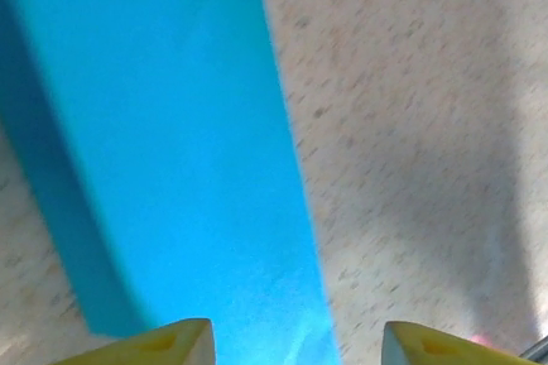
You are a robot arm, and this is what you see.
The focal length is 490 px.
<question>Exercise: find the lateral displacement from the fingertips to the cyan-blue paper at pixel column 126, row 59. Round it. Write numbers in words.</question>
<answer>four centimetres left</answer>
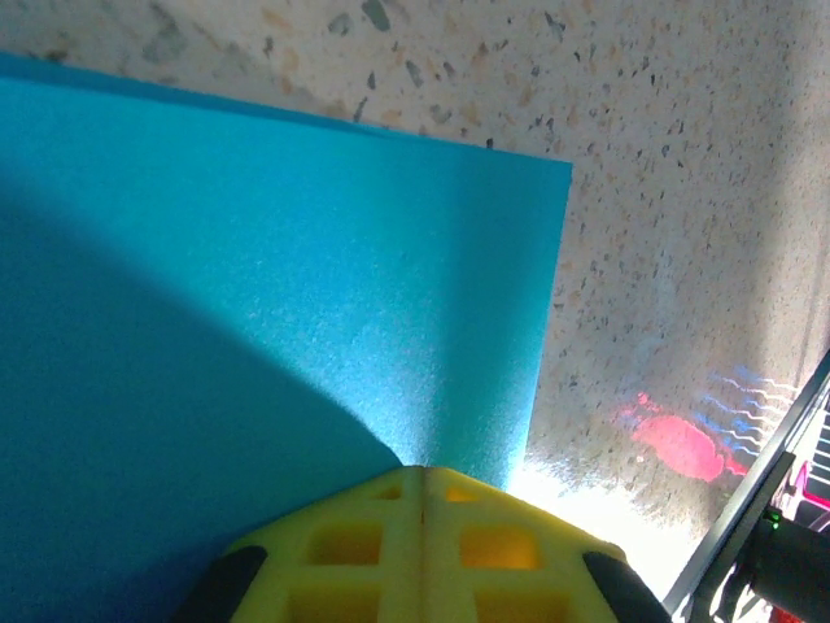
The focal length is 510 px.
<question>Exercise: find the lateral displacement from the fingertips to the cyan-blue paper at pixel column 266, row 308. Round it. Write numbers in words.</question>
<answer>two centimetres left</answer>
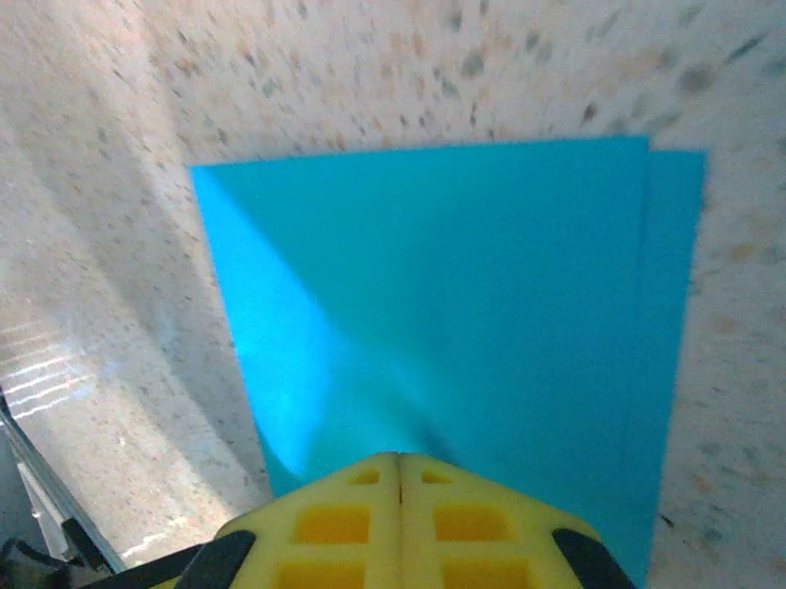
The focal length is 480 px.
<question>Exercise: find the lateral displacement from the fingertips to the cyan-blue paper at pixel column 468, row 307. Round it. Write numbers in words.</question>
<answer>one centimetre right</answer>
